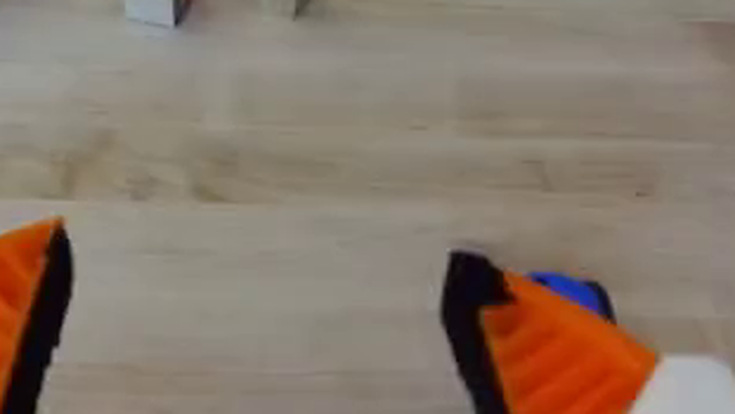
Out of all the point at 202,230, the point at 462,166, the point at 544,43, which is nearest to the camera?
the point at 202,230

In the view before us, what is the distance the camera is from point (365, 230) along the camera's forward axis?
456mm

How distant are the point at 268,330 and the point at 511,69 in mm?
221

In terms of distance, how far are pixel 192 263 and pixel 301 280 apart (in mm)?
55

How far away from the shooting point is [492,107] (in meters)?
0.510

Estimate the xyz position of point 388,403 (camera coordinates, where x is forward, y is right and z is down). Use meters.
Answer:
(0.410, 0.009, 0.092)

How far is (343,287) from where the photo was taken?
1.433ft

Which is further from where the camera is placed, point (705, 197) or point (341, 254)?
point (705, 197)

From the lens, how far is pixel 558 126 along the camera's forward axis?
510 millimetres

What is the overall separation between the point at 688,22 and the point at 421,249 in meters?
0.244

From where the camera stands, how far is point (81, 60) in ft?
1.586

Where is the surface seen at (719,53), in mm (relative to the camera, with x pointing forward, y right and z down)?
(557, 210, -93)

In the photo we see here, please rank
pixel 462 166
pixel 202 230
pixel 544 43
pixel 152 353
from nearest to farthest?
1. pixel 152 353
2. pixel 202 230
3. pixel 462 166
4. pixel 544 43

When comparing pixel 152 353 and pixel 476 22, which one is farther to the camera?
pixel 476 22

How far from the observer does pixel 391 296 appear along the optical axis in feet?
1.439

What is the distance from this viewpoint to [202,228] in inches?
17.37

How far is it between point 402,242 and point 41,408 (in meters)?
0.197

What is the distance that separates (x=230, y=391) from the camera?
40.0 centimetres

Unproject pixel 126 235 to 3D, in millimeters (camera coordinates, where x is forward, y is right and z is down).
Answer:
(432, -123, 15)

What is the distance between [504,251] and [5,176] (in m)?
0.264

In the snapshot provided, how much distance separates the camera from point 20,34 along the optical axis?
0.487 metres

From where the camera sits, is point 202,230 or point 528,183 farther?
point 528,183

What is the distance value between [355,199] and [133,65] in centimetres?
15.2
